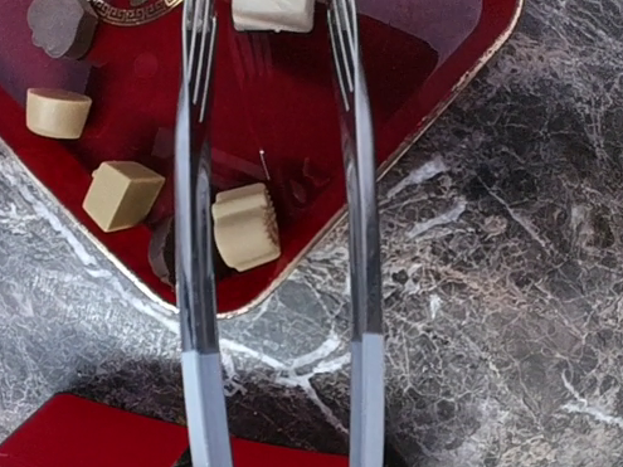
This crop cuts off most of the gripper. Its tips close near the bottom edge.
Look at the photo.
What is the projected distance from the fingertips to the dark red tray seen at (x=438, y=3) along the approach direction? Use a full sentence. For the fingertips to be even with the dark red tray seen at (x=438, y=3), the arm must advance 86 millimetres.
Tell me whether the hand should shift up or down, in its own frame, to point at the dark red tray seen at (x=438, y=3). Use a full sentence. To aim directly at the dark red tray seen at (x=438, y=3), the end effector must shift, in its own frame, up.
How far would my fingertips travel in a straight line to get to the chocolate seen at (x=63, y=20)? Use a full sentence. Measured from the fingertips, the chocolate seen at (x=63, y=20) is 156 millimetres away.
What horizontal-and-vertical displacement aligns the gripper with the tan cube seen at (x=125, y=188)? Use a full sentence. Getting the TCP in line with the tan cube seen at (x=125, y=188) takes 52 millimetres left and 47 millimetres up.
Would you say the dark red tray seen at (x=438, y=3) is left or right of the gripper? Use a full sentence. To bring the tool in line with the dark red tray seen at (x=438, y=3), nudge it right.
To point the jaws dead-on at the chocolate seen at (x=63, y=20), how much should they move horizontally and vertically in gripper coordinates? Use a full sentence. In the gripper frame, pointing the fingers straight at the chocolate seen at (x=63, y=20) calls for a shift of 80 millimetres left and 104 millimetres up.
